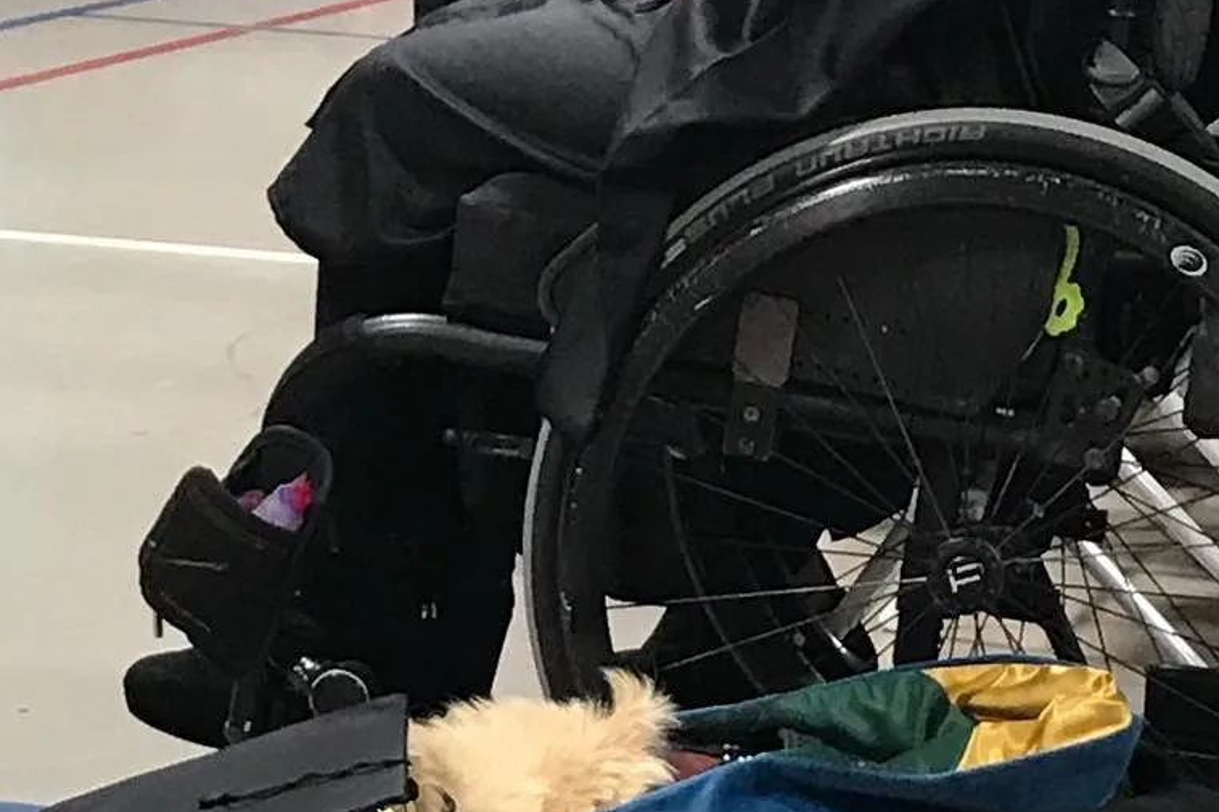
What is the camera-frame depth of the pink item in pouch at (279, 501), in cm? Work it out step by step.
Edges: (238, 504), (312, 481)
Physical size across the line of sight ~ 7.6 cm
Size in the image = sqrt((312 - 238)**2 + (504 - 481)**2) = 77 px
Focal length ~ 2720 px
Distance from the camera = focal length * physical size / size in the image = 2720 * 7.6 / 77 = 268.5 cm
